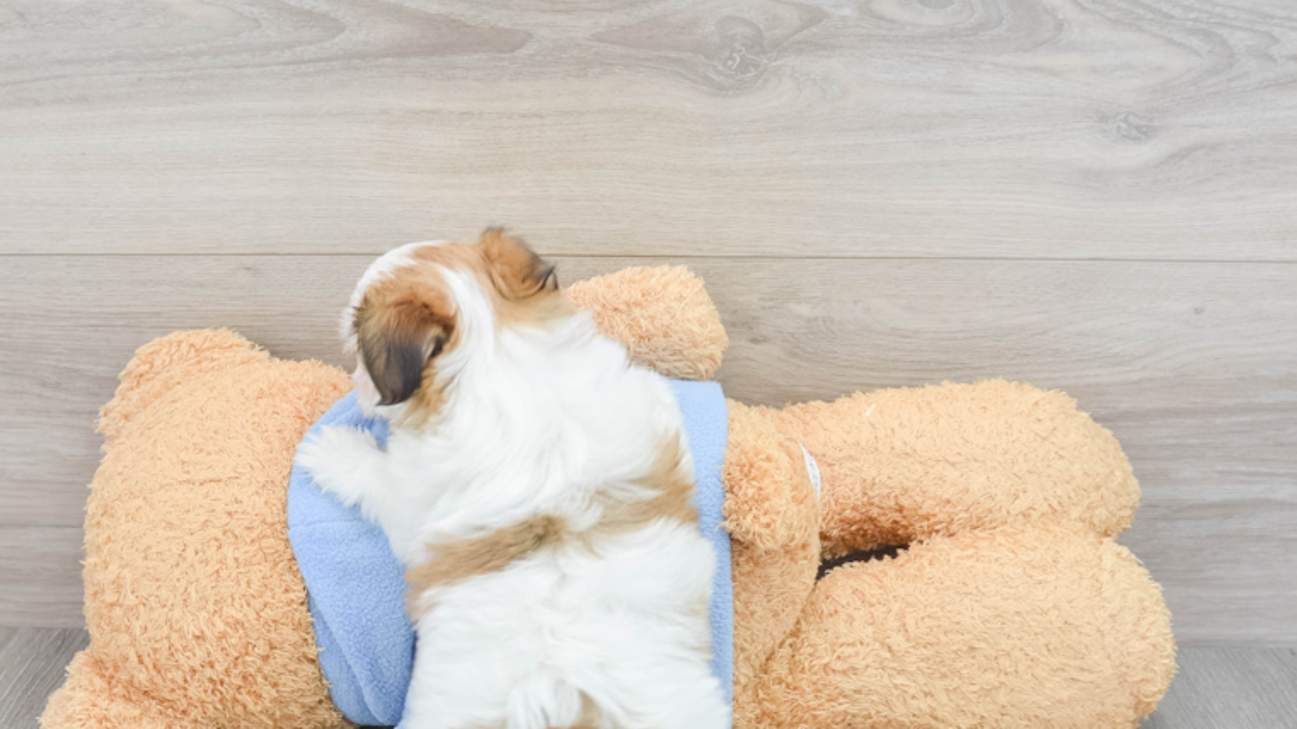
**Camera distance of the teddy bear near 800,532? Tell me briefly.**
Roughly 23.6in.

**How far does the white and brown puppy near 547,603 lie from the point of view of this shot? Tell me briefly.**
About 20.8in.

